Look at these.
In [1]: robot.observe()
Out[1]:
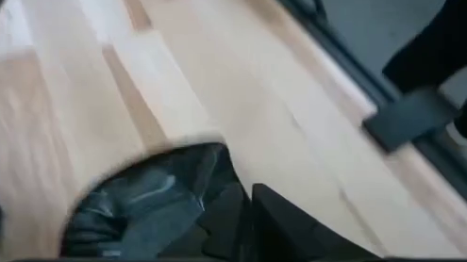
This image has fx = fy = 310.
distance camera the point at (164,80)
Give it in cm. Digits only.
21.0
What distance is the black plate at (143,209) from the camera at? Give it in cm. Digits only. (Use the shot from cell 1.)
14.3
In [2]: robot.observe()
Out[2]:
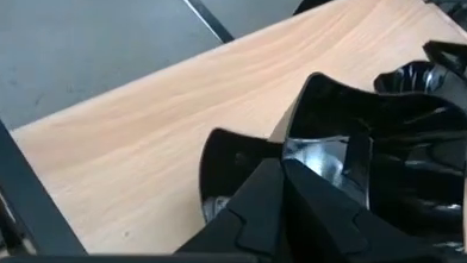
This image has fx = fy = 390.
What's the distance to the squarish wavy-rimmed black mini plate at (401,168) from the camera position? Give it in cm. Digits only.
13.8
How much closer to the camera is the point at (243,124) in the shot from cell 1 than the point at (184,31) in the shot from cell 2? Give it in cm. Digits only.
137.3
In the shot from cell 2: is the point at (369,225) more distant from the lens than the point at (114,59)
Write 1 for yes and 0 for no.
0
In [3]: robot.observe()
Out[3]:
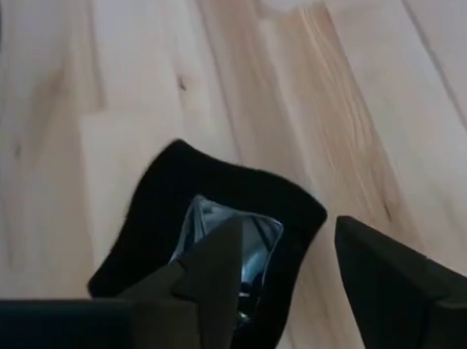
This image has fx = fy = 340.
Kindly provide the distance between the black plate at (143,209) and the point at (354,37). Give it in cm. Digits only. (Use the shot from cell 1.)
19.4
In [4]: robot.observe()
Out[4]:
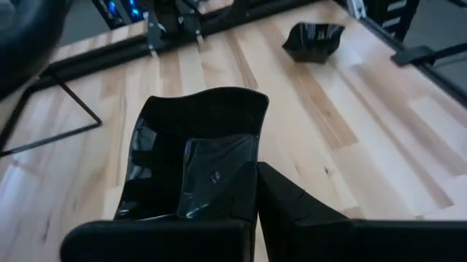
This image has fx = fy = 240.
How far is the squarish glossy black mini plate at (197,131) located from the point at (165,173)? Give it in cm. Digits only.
3.3
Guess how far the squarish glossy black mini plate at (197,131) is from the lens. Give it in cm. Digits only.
14.4
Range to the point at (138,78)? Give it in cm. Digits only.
48.9
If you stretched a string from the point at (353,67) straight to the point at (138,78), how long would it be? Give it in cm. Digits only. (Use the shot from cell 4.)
40.5
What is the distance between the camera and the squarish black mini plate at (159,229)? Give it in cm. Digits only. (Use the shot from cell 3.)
17.7
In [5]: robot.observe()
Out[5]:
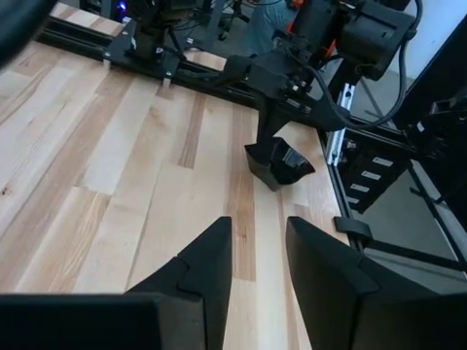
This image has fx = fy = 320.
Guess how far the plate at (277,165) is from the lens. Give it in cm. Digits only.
46.1
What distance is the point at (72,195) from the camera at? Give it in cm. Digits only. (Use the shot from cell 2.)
17.4
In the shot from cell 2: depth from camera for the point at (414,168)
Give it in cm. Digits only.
13.7
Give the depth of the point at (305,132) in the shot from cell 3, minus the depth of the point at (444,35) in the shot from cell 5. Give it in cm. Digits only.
-247.4
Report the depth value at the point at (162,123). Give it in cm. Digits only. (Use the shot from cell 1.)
19.2
